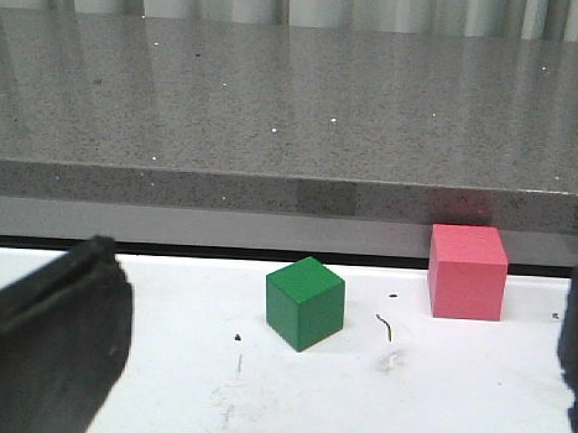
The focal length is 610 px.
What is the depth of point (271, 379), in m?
0.462
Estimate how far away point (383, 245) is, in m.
0.596
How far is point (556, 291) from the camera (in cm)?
58.0
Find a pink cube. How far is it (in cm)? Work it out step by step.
Location: (468, 261)
Edges: (465, 318), (470, 227)
Span in the image = √((470 - 465)² + (318 - 227)²) = 91 px
Actual span ≈ 8.1 cm
Depth = focal length · actual span / span in the image = 610 · 8.1 / 91 = 54.3 cm
